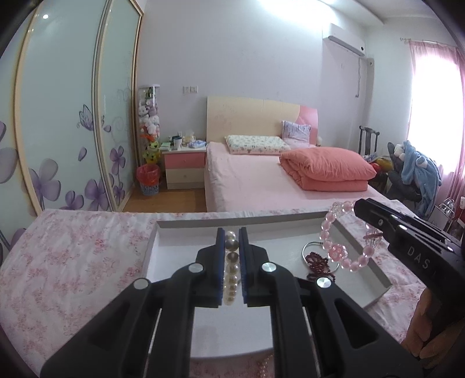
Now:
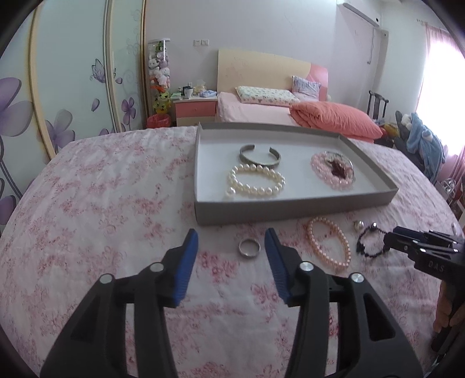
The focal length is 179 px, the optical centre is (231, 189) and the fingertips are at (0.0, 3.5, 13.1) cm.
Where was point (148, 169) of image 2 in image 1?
[104, 276]
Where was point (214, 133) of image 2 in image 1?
[171, 233]
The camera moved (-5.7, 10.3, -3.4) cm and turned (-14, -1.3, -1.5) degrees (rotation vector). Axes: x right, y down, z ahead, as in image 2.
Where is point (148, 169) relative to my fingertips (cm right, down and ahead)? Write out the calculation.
Same point in image 1: (104, 276)
Lens distortion: too large to triangulate
Depth by eye ≈ 25.2 cm
Right of the camera ≈ -12.8 cm
Down from the camera ≈ -3.1 cm
Offset = (right, down, depth) − fingertips = (-12.8, -3.1, 25.2) − (0.0, 3.5, 13.1) = (-12.8, -6.6, 12.1) cm
Between the fingers? no
